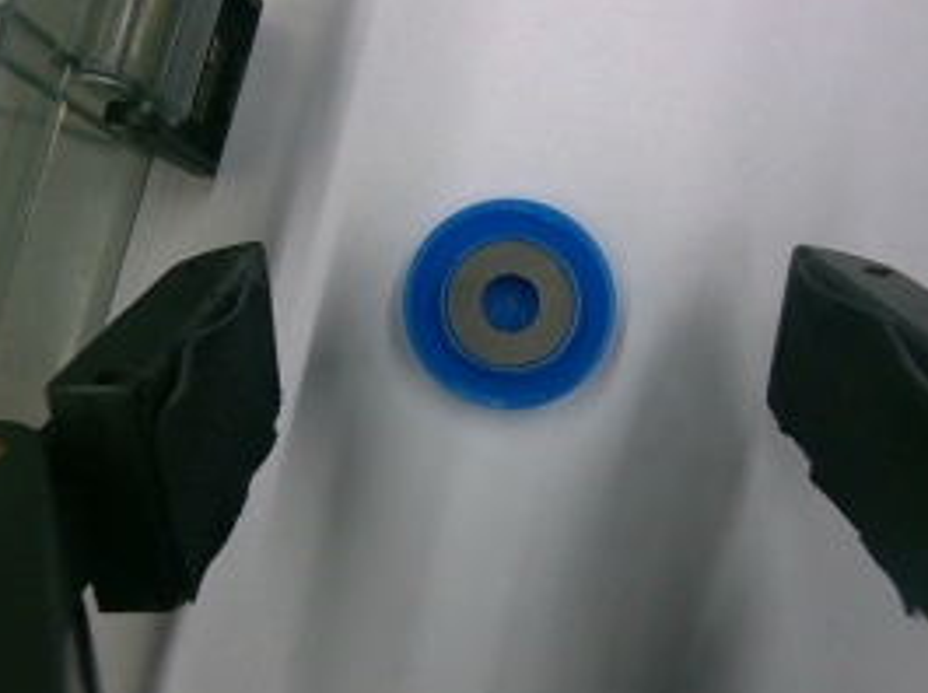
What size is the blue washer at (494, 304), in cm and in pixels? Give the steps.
Actual size ≈ 2.9 cm
Endpoints: (404, 304), (614, 304)
Size in pixels = 614 − 404 = 210 px
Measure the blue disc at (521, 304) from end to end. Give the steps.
Actual size ≈ 2.9 cm
Endpoints: (404, 304), (614, 304)
Size in pixels = 614 − 404 = 210 px
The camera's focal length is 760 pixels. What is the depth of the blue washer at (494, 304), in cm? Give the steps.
Distance = focal length × actual size ÷ size in pixels = 760 × 2.9 ÷ 210 = 10.5 cm
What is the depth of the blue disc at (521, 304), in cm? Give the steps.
Distance = focal length × actual size ÷ size in pixels = 760 × 2.9 ÷ 210 = 10.5 cm
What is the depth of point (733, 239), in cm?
11.4
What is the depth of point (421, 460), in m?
0.112
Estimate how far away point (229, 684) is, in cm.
11.1
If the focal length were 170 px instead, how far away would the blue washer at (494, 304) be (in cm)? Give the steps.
Distance = focal length × actual size ÷ size in pixels = 170 × 2.9 ÷ 210 = 2.3 cm
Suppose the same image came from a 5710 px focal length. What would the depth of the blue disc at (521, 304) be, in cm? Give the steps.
Distance = focal length × actual size ÷ size in pixels = 5710 × 2.9 ÷ 210 = 78.9 cm
